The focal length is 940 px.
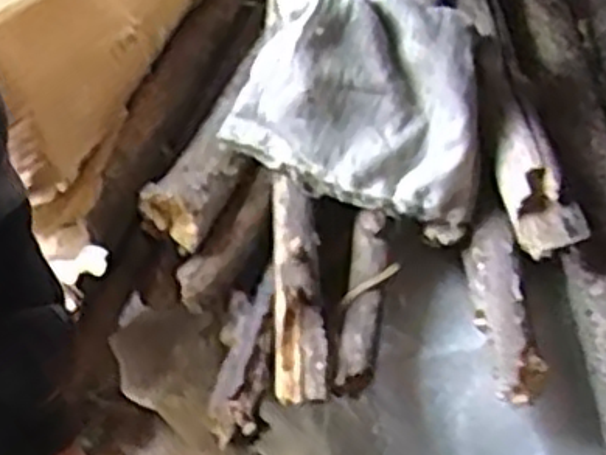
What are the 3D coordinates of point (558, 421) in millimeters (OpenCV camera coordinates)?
(166, 126, 621)

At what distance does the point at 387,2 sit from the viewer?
647 mm

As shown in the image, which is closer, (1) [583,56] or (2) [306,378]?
(2) [306,378]

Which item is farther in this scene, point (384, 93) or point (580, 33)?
point (580, 33)

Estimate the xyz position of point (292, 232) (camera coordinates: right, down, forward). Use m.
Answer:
(-0.007, 0.003, 0.616)

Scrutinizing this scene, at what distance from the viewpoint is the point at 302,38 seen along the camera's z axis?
628 mm

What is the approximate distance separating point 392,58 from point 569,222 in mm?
163

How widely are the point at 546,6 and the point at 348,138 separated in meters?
0.22

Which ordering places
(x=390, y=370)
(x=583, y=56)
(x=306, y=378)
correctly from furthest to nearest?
(x=583, y=56)
(x=390, y=370)
(x=306, y=378)

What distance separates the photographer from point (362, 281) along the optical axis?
637 millimetres

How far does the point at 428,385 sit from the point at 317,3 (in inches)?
10.41

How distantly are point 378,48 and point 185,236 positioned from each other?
0.598ft

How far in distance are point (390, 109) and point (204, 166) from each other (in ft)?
0.44

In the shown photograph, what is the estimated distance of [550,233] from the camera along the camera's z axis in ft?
2.06

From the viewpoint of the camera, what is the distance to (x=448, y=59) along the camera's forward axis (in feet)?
2.08

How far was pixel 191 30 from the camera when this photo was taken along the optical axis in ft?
2.63

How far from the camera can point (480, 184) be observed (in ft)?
2.19

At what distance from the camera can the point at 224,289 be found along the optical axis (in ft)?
2.10

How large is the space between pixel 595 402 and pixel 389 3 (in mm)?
300

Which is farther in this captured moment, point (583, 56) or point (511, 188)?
point (583, 56)

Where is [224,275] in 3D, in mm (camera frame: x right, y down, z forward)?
(-54, 33, 646)

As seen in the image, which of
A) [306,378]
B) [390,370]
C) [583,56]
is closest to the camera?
[306,378]

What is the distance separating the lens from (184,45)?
0.80 metres
